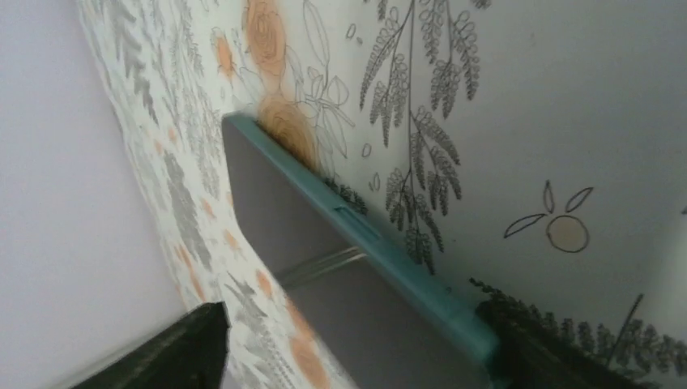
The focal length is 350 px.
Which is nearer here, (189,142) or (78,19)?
(189,142)

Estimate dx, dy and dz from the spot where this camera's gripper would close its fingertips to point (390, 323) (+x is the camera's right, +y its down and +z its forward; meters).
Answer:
(0.012, 0.005, 0.011)

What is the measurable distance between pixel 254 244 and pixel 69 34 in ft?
1.229

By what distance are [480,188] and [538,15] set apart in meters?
0.038

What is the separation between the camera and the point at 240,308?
292mm

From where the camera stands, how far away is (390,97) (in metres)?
0.095

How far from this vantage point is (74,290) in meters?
0.465

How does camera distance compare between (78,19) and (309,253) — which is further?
(78,19)

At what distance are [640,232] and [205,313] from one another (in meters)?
0.096

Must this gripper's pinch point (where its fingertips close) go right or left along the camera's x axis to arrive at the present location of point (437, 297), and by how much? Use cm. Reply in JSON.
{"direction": "right", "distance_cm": 2.3}

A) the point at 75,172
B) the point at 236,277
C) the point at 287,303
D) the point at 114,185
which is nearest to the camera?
the point at 287,303

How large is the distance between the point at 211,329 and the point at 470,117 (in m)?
0.084

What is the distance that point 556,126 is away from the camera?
0.067m

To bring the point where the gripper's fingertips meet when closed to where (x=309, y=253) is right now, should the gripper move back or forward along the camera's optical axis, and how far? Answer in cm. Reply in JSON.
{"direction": "forward", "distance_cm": 4.3}

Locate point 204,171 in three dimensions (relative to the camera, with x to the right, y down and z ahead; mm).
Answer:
(-95, -15, 236)

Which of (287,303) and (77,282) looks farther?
(77,282)

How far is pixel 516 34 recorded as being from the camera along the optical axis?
6.6 cm

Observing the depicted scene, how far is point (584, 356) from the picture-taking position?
0.062 metres

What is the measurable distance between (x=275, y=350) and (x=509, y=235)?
0.731 ft

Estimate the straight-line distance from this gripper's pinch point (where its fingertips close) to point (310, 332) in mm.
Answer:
110

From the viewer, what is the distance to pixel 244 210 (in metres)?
0.188

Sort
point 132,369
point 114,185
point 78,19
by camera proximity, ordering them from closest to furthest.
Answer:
1. point 132,369
2. point 78,19
3. point 114,185

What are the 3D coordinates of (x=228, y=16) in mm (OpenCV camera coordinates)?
(-48, -72, 142)

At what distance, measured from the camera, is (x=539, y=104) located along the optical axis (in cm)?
6.7

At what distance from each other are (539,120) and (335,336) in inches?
4.64

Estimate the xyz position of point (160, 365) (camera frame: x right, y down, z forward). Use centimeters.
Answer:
(-3.7, 3.4, 6.9)

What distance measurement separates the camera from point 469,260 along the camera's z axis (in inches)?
3.70
